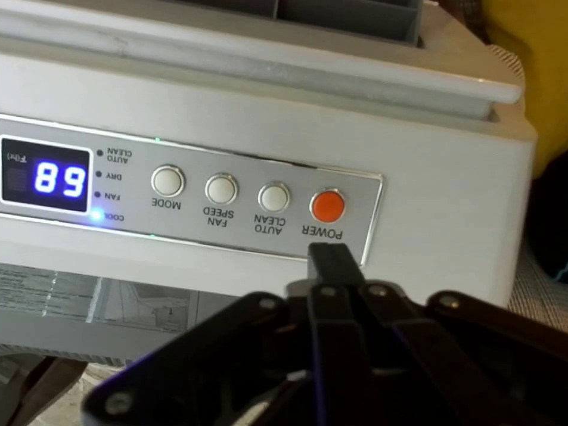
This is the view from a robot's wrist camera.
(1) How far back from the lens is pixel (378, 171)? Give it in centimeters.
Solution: I'd estimate 21.2 cm.
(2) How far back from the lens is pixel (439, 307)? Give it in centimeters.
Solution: I'd estimate 12.1 cm.
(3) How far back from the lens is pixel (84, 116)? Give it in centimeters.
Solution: I'd estimate 19.2 cm.
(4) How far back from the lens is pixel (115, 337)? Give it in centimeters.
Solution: I'd estimate 29.3 cm.
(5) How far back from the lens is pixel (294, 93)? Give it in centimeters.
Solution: I'd estimate 20.5 cm.
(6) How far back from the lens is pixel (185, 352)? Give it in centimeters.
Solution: I'd estimate 9.8 cm.
